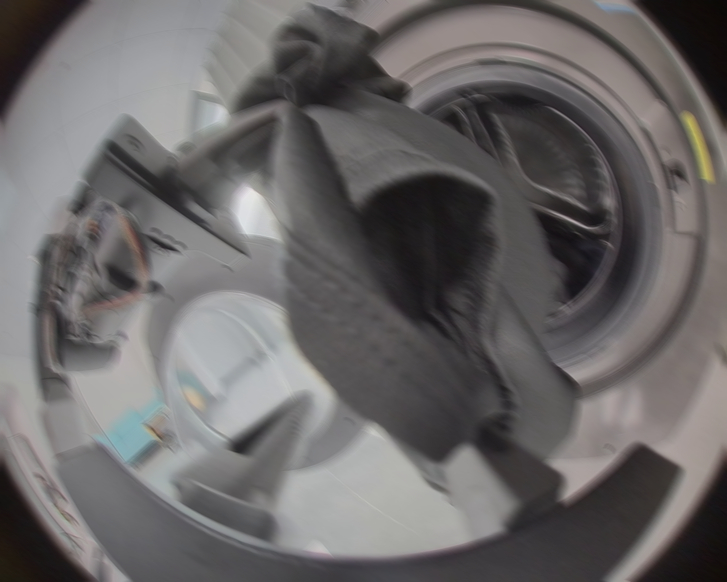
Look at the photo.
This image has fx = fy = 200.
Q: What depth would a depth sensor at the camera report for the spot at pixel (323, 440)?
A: 29.3 cm
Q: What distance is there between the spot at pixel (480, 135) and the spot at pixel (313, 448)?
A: 68.7 cm
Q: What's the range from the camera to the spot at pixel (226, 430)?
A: 26.8 cm
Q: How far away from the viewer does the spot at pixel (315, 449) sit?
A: 29.2 cm
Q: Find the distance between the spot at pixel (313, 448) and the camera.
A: 29.1 cm
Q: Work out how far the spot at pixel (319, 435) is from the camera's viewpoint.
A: 29.0 cm
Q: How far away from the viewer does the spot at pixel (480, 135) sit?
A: 29.7 cm
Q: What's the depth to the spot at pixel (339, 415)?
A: 29.1 cm
